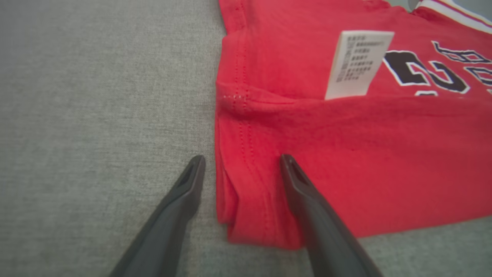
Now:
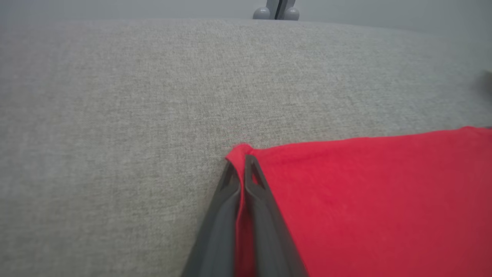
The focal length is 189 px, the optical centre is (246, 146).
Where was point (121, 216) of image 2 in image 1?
[152, 16]
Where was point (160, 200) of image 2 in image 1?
[172, 15]
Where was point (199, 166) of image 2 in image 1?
[195, 9]
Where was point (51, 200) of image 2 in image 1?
[119, 10]
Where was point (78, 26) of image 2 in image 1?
out of view
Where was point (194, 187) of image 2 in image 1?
[191, 14]
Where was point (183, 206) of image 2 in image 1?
[183, 18]
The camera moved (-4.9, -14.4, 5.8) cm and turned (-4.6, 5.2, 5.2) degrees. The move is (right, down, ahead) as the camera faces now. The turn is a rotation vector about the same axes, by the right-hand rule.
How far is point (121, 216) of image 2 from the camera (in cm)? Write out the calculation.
Match in image 1: (152, 16)
Lens distortion: small
With the camera's turn undone = (152, 16) rotated by (4.6, -5.2, -5.2) degrees = (109, -5)
Parallax in y = -5 - 216 = -221 px
Pixels from centre = -5 - 146 = -151 px
Depth = (focal length × move down - pixels from centre × move ahead) / parallax = (189 × (-14.4) - (-151) × 5.8) / (-221) = (-2721.6 - (-875.8)) / (-221) = -1845.8 / (-221) = 8.4 cm
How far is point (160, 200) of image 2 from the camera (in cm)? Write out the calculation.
Match in image 1: (172, 15)
Lens distortion: small
With the camera's turn undone = (172, 15) rotated by (4.6, -5.2, -5.2) degrees = (132, -7)
Parallax in y = -7 - 200 = -207 px
Pixels from centre = -7 - 146 = -153 px
Depth = (focal length × move down - pixels from centre × move ahead) / parallax = (189 × (-14.4) - (-153) × 5.8) / (-207) = (-2721.6 - (-887.4)) / (-207) = -1834.2 / (-207) = 8.9 cm
